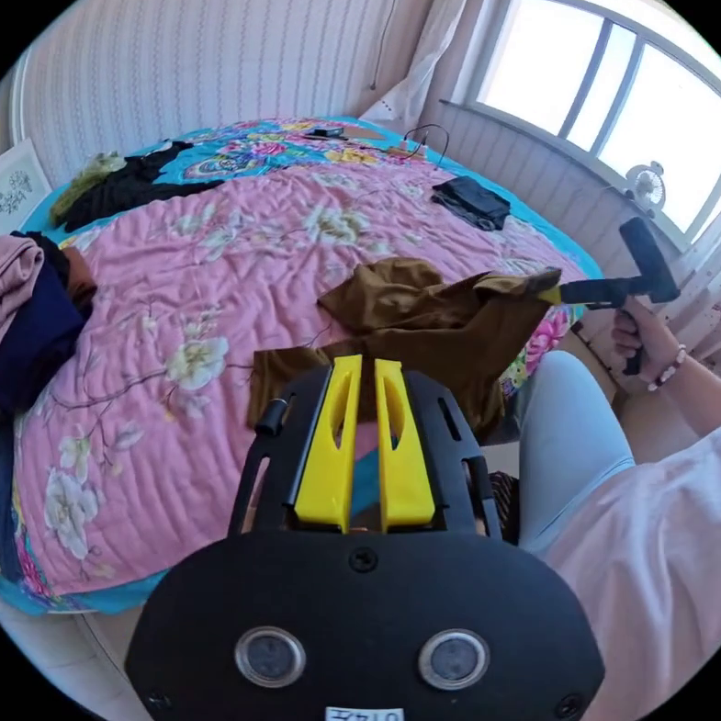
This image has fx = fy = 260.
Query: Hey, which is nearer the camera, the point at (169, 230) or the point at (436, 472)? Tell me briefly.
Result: The point at (436, 472) is closer to the camera.
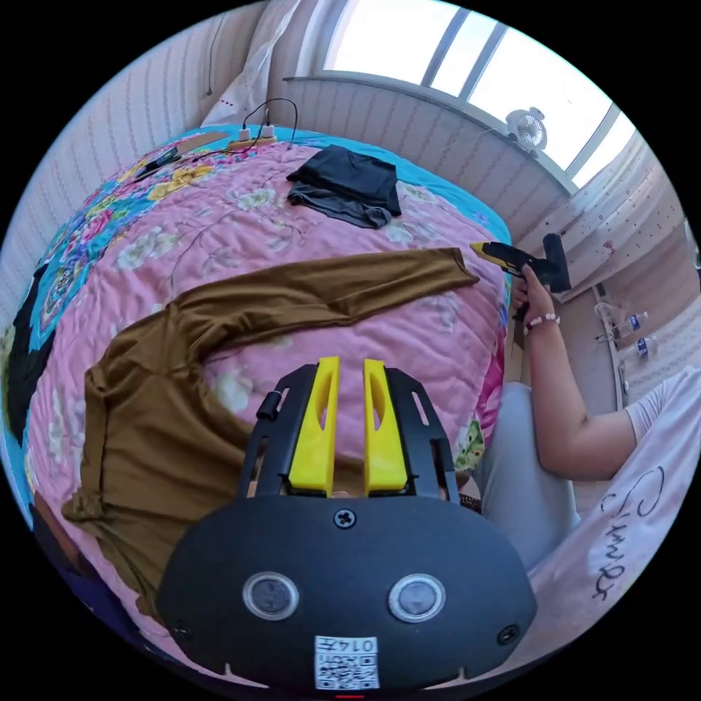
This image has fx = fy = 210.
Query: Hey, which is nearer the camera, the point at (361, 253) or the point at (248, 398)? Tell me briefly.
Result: The point at (248, 398) is closer to the camera.
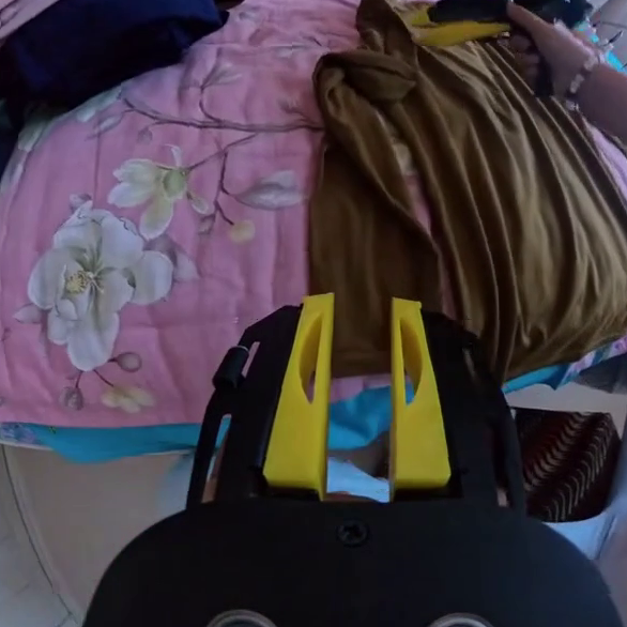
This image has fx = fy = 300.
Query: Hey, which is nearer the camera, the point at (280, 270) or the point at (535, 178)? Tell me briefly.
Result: The point at (280, 270) is closer to the camera.
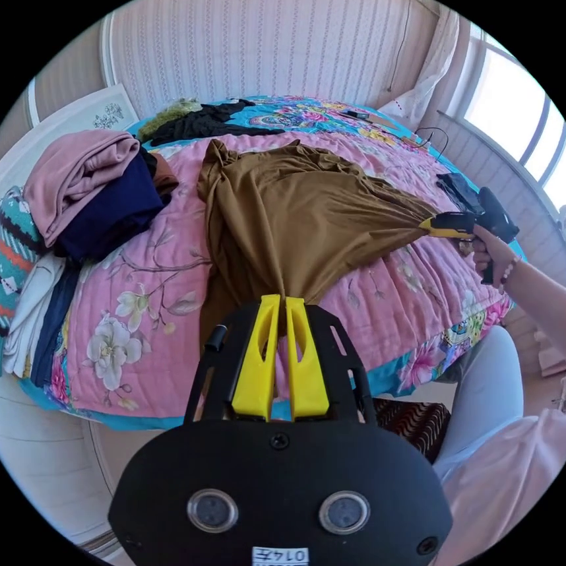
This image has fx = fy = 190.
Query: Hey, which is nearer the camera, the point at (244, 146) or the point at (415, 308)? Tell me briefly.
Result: The point at (415, 308) is closer to the camera.
